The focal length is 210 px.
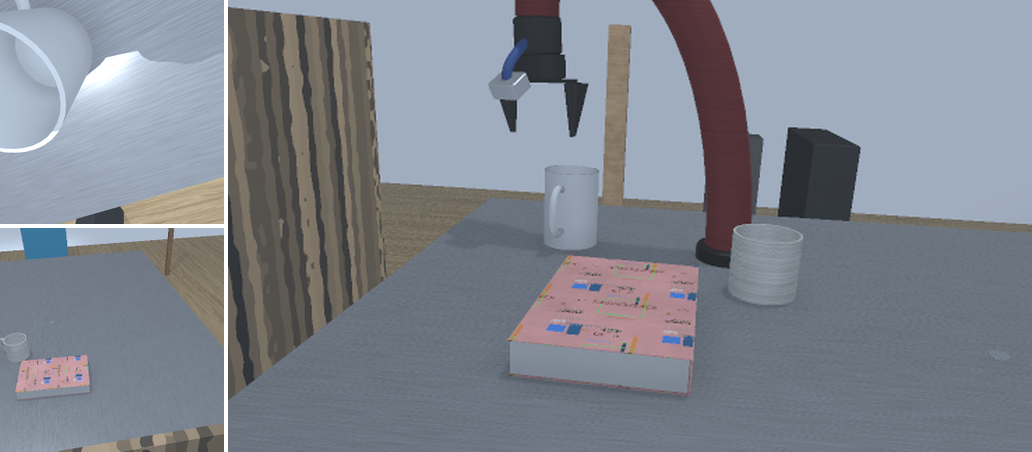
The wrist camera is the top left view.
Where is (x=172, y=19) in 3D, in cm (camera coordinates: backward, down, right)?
(-19.3, -8.4, 5.5)

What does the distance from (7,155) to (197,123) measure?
24.7cm

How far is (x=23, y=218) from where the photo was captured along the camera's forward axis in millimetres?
344

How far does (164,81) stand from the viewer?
220 millimetres

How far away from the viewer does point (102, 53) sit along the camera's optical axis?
0.210m

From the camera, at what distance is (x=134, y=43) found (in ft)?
0.670

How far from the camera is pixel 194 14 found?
0.190 metres

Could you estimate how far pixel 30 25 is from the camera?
11.5 cm

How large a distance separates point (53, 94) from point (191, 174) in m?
0.207

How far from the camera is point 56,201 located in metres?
0.320

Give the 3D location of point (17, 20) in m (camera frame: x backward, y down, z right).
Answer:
(-0.111, -0.047, -0.049)

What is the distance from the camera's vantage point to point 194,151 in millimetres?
261

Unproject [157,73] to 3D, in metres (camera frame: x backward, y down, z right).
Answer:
(-0.217, -0.040, 0.047)

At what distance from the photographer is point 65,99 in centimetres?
11.4
